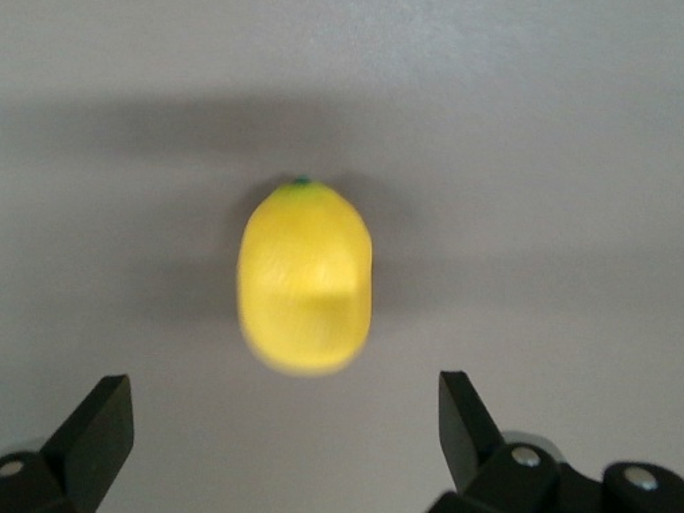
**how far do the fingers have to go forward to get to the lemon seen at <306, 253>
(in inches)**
Around 2.0 inches.

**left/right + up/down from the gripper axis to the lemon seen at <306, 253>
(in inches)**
Right by 0.2 inches, up by 1.1 inches.

